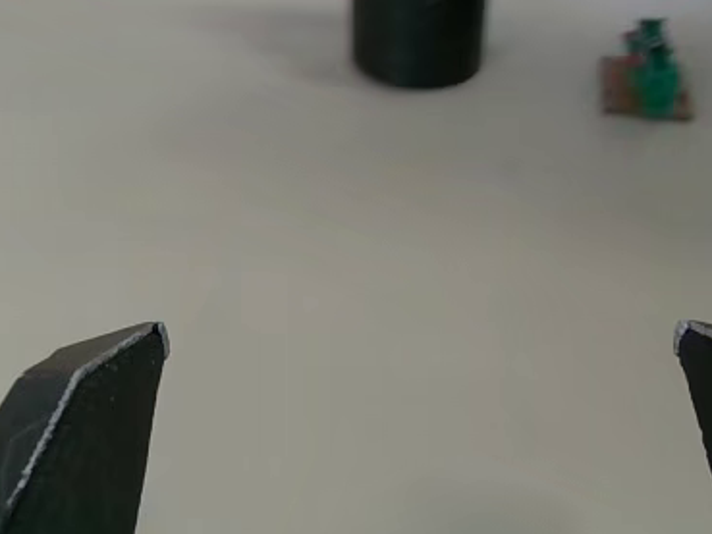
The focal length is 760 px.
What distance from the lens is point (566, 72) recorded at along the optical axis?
0.905 ft

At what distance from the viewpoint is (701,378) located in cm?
9.4

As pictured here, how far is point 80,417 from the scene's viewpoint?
72 millimetres

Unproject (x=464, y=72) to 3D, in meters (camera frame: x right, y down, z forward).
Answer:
(0.037, -0.067, 0.264)

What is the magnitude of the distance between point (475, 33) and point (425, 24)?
20mm

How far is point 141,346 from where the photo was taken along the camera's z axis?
0.091m

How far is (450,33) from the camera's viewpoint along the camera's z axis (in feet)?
0.812

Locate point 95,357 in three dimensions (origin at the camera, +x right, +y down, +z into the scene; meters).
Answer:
(-0.027, 0.009, 0.079)

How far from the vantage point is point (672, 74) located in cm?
23.9

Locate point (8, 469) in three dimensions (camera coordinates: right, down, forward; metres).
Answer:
(-0.029, 0.017, 0.063)

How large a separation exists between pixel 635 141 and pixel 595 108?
2.2cm

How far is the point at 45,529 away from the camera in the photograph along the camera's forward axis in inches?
2.53

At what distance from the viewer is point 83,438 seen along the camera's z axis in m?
0.073

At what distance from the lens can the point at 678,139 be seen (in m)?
0.240
